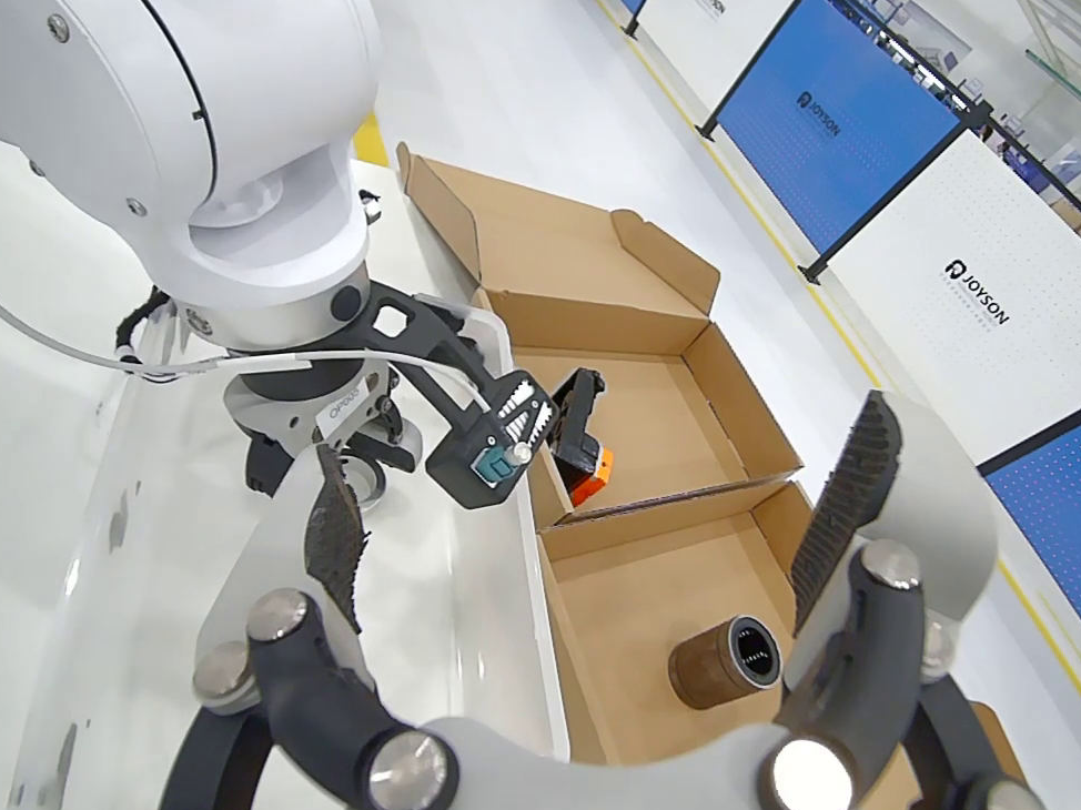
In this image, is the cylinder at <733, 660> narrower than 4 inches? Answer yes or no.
Yes.

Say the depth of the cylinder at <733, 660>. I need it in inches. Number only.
14.2

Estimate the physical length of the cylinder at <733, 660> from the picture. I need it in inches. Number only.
3.3

